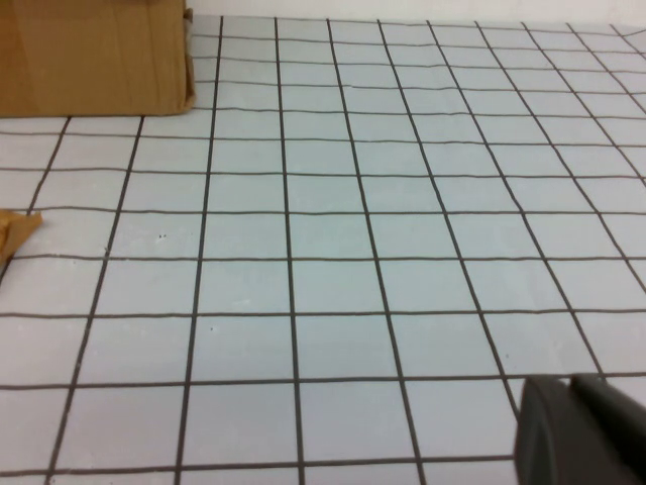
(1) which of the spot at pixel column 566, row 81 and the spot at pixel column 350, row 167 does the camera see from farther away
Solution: the spot at pixel column 566, row 81
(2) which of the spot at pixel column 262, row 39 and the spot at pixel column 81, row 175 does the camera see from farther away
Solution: the spot at pixel column 262, row 39
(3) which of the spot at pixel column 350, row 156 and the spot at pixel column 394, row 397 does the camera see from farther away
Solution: the spot at pixel column 350, row 156
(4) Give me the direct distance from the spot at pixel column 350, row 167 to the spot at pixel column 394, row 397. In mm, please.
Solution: 181 mm
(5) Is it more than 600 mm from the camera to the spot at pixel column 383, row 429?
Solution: no
